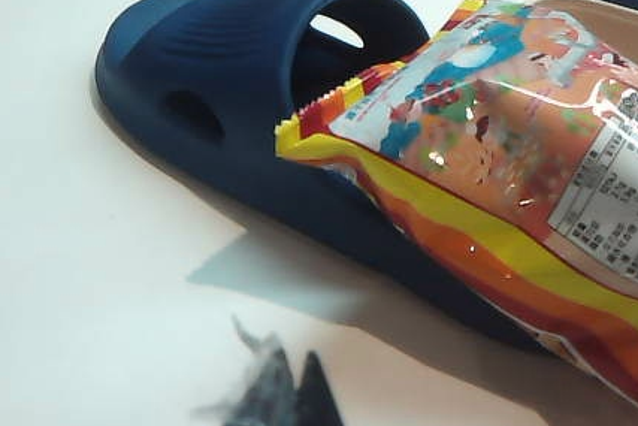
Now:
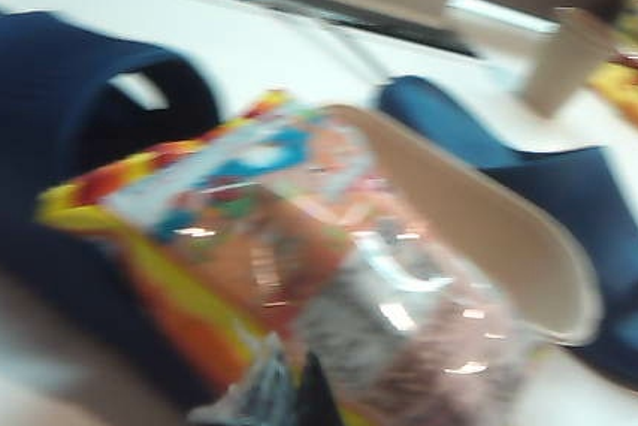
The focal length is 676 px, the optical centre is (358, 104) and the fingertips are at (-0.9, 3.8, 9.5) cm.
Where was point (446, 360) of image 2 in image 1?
out of view
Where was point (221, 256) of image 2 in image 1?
[456, 160]
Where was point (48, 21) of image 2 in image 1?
out of view
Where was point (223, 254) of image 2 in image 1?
[457, 158]
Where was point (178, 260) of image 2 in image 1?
[414, 172]
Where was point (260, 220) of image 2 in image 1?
[487, 117]
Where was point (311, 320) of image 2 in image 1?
[572, 211]
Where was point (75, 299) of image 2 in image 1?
[335, 230]
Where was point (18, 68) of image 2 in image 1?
[229, 29]
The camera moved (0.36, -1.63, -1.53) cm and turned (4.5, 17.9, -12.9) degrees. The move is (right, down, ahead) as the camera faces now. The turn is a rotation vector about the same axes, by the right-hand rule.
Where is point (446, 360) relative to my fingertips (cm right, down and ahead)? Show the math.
Same point in image 1: out of view, so can't triangulate
Estimated depth ~ 21.7 cm
Right of the camera = (x - centre x) * depth / focal length = (446 - 358) * 21.7 / 676 = 2.8 cm
Down from the camera = (y - centre y) * depth / focal length = (360 - 104) * 21.7 / 676 = 8.2 cm
Offset = (right, down, depth) - fingertips = (2.8, 8.2, 21.7) - (-0.9, 3.8, 9.5) = (3.7, 4.4, 12.2) cm
Between the fingers? no
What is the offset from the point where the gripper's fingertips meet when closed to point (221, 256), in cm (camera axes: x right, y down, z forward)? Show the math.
Same point in image 1: (456, 160)
Lens distortion: small
Corrected for the turn = (456, 160) rotated by (-4.5, -17.9, 12.9) degrees = (223, 211)
Disparity in y = 211 - 256 = -45 px
Pixels from centre = 211 - 104 = 107 px
Depth = (focal length * move down - pixels from centre * move ahead) / disparity = (676 * (-1.63) - 107 * (-1.53)) / (-45) = (-1101.88 - (-163.71)) / (-45) = -938.17 / (-45) = 20.8 cm
Right of the camera = (x - centre x) * depth / focal length = (221 - 358) * 20.8 / 676 = -4.2 cm
Down from the camera = (y - centre y) * depth / focal length = (256 - 104) * 20.8 / 676 = 4.7 cm
Offset = (right, down, depth) - fingertips = (-4.2, 4.7, 20.8) - (-0.9, 3.8, 9.5) = (-3.3, 0.9, 11.3) cm
Between the fingers? no
